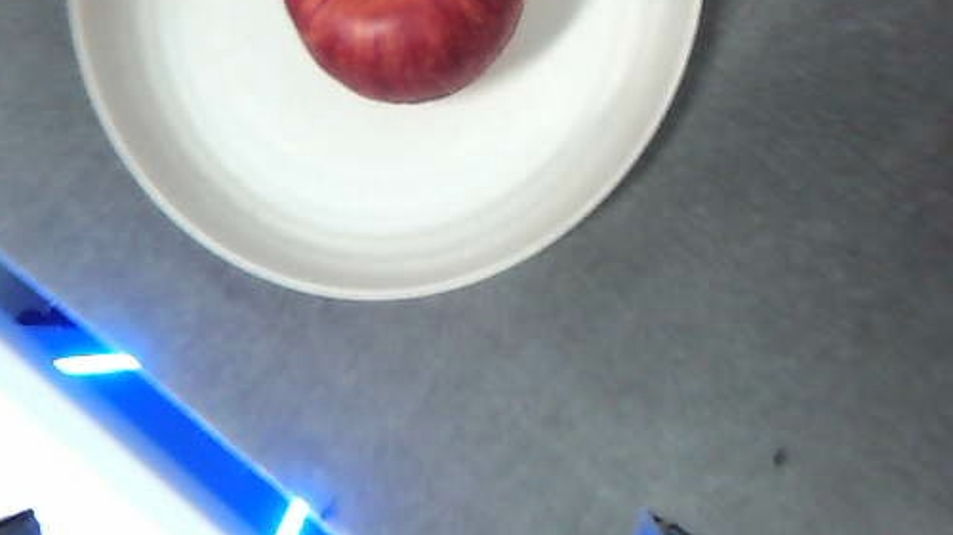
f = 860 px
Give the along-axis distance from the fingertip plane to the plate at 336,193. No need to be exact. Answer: 7 in
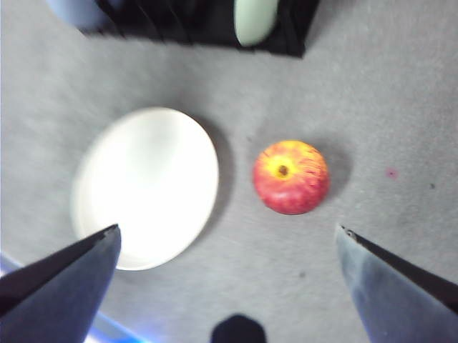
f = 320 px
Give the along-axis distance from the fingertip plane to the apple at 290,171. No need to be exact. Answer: 6 in
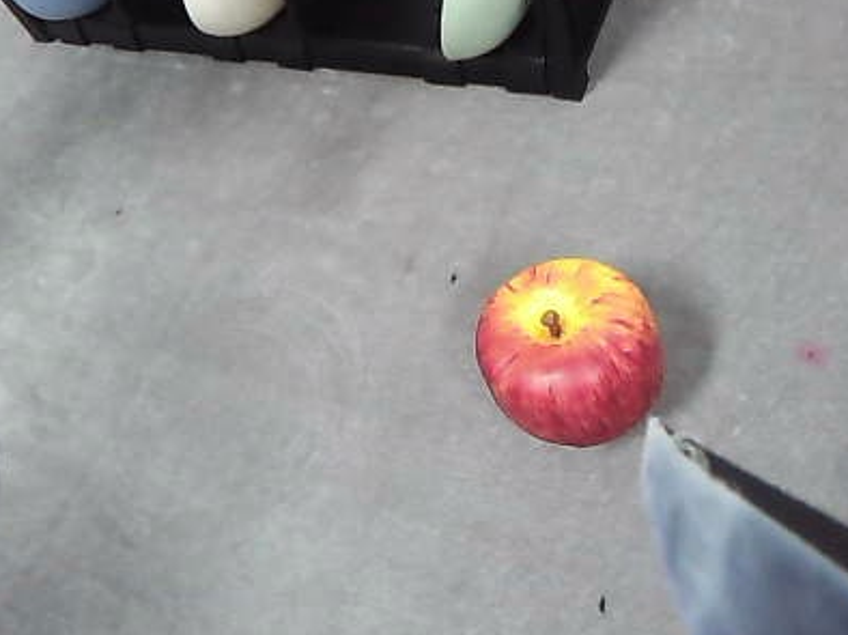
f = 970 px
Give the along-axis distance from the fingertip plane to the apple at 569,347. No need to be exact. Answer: 8 in
